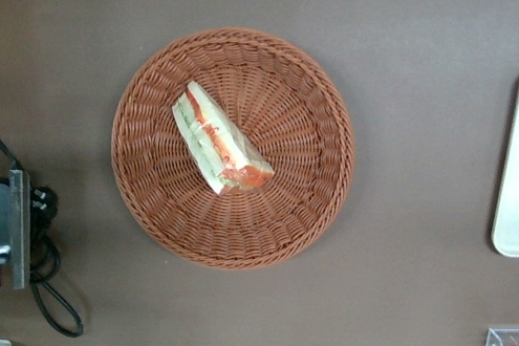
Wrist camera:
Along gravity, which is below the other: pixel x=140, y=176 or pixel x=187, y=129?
pixel x=140, y=176
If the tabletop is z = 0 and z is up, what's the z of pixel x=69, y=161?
0.000 metres
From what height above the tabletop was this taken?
0.541 metres
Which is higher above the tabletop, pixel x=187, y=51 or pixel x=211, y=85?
pixel x=187, y=51
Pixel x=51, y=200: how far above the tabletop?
0.016 metres
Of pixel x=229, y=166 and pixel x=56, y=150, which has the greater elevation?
pixel x=229, y=166
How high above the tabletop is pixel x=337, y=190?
0.055 metres
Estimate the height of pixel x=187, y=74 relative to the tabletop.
0.018 metres
